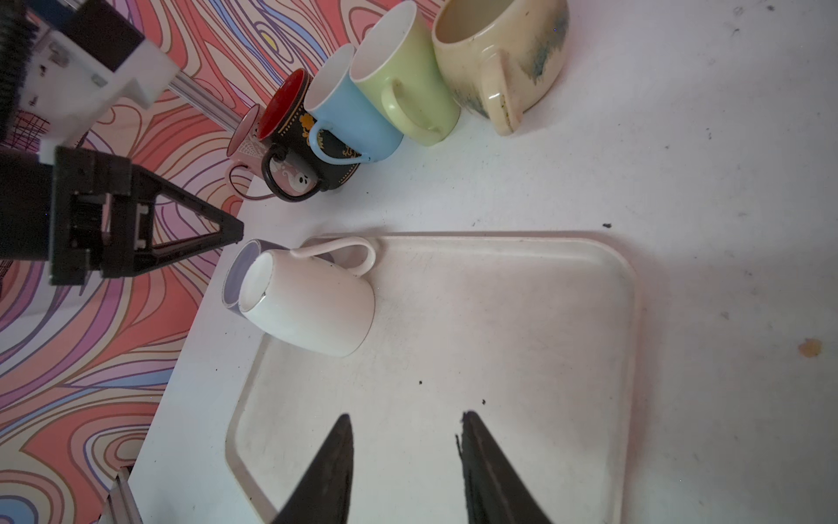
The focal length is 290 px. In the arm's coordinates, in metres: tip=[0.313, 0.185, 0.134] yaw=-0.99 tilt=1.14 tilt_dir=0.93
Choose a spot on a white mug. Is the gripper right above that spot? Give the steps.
White mug: at (312, 304)
Where the gripper would land: (519, 439)
Offset right in the image ≈ -0.130 m
Offset up in the image ≈ 0.095 m
Image right, in the arm's axes = (cos(yaw), sin(yaw)) = (cos(-0.99), sin(-0.99)) = (0.549, -0.836)
Image up, in the arm's axes = (-sin(yaw), cos(yaw)) = (0.836, 0.549)
Move = offset right × image right + offset up × image up = -0.130 × (0.549, -0.836) + 0.095 × (0.836, 0.549) = (0.008, 0.161) m
Goal = tip + move = (0.313, 0.185) + (0.008, 0.161) = (0.321, 0.346) m
Distance to move = √(0.008² + 0.161²) = 0.161 m
Lined up (within 0.02 m)? 0.161 ≥ 0.02, so no
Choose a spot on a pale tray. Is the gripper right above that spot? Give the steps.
Pale tray: at (630, 318)
Where the gripper would land: (519, 439)
Offset right in the image ≈ 0.074 m
Offset up in the image ≈ 0.052 m
Image right, in the arm's axes = (cos(yaw), sin(yaw)) = (cos(-0.99), sin(-0.99)) = (0.549, -0.836)
Image up, in the arm's axes = (-sin(yaw), cos(yaw)) = (0.836, 0.549)
Move = offset right × image right + offset up × image up = 0.074 × (0.549, -0.836) + 0.052 × (0.836, 0.549) = (0.084, -0.033) m
Goal = tip + move = (0.313, 0.185) + (0.084, -0.033) = (0.397, 0.152) m
Distance to move = √(0.084² + (-0.033)²) = 0.090 m
Lined up (within 0.02 m)? 0.090 ≥ 0.02, so no
